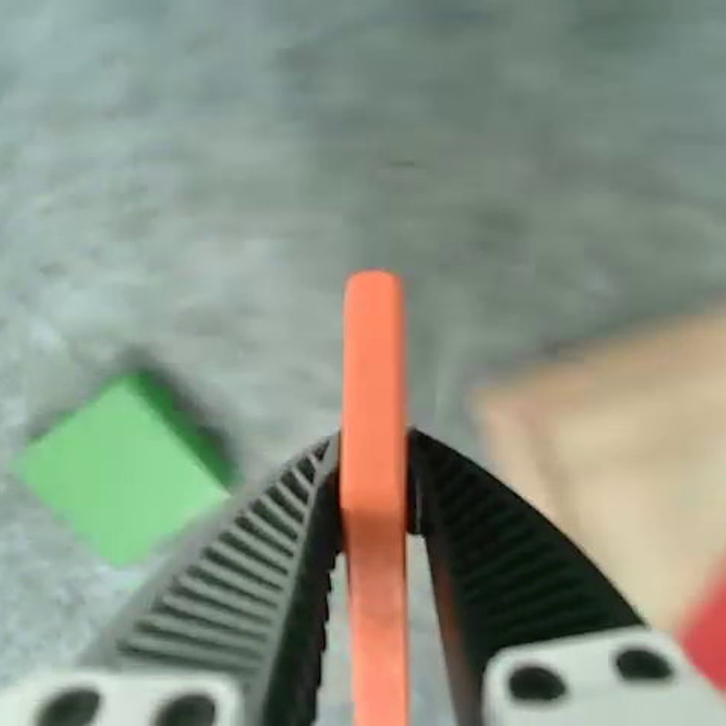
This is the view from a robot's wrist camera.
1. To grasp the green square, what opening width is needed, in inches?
1.5
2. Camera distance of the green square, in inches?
6.0
